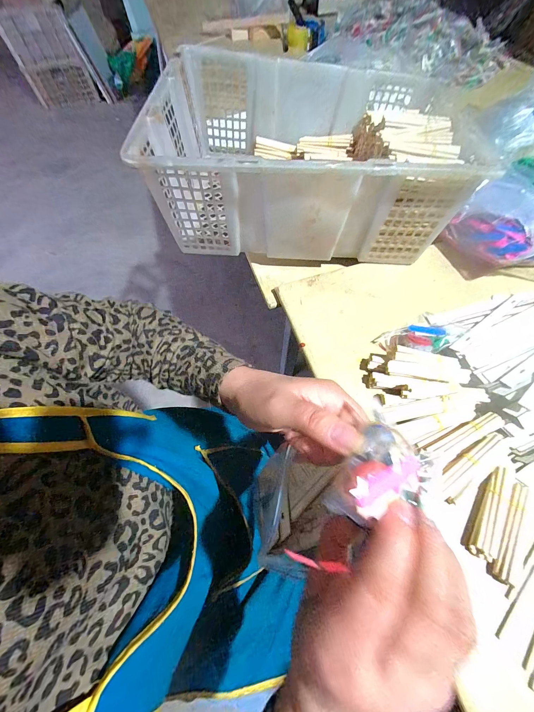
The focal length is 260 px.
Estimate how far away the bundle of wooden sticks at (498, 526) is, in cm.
29.6
